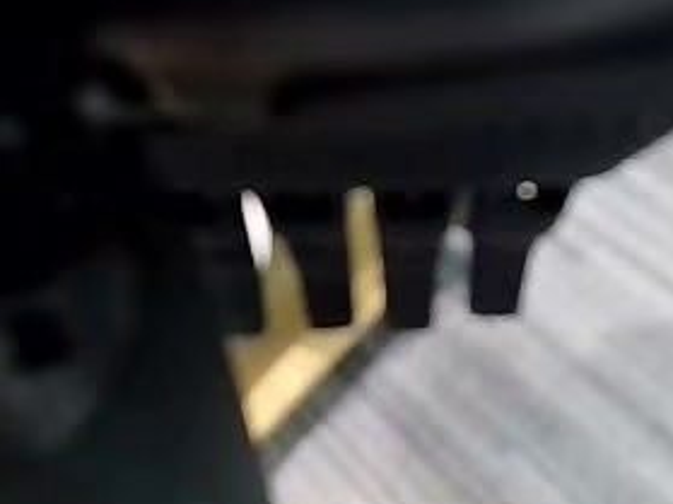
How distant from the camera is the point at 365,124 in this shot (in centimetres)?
5.6

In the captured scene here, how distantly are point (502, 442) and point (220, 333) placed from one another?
1.851 ft

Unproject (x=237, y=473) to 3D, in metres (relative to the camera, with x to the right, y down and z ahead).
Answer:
(-0.008, 0.018, 0.058)

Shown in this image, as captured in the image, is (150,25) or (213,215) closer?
(150,25)

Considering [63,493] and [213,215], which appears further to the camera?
[213,215]

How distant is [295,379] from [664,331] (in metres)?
0.293

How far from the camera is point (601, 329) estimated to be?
1.904 feet

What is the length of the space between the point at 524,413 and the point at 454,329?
0.338 feet

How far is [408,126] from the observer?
5.6cm

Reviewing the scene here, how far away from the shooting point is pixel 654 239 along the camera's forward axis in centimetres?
58.7

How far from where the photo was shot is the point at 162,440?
5.2 cm

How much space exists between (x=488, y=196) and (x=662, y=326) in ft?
1.667

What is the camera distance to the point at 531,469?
1.853ft

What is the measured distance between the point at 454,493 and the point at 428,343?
0.138 meters

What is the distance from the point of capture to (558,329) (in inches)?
23.56

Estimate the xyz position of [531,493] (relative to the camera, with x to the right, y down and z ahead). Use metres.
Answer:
(0.157, 0.193, 0.557)

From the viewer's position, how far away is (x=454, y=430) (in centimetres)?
61.1

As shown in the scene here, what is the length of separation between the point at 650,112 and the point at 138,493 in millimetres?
46

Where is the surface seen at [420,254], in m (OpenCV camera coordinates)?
(0.015, 0.000, 0.125)

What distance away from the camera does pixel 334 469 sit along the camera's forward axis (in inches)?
25.95
